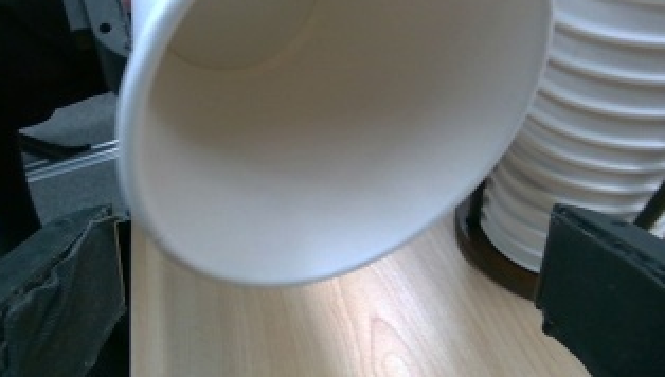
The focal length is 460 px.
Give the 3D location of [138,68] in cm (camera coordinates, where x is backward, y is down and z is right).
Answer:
(-6.6, -1.8, -2.9)

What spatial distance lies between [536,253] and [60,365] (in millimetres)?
213

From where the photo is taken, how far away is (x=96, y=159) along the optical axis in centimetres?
123.4

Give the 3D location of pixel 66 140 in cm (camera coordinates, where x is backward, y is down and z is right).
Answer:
(-130.7, -14.4, -79.8)

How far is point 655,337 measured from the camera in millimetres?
71

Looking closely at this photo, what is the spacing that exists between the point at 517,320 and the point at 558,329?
0.159 metres

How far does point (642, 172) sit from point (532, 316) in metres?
0.091

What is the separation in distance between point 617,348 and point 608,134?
11.6 cm

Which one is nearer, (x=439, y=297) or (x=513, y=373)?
(x=513, y=373)

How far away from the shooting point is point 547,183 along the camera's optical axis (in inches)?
7.88

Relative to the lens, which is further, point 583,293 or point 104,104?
point 104,104

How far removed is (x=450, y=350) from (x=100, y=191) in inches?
44.80

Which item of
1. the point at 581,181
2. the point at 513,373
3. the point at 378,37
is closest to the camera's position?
the point at 378,37

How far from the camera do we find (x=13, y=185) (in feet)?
1.388

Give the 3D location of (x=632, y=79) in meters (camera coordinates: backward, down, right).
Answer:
(-0.153, -0.034, 0.093)

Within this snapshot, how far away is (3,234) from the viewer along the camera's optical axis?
0.439 metres

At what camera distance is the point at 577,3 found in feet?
0.501

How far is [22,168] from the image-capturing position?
1.415ft

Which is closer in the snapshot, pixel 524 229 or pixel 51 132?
pixel 524 229

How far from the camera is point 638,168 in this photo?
178 mm

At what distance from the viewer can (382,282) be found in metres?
0.254

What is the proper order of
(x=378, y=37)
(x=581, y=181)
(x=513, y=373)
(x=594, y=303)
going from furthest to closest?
1. (x=513, y=373)
2. (x=581, y=181)
3. (x=378, y=37)
4. (x=594, y=303)

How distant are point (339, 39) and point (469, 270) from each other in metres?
0.163
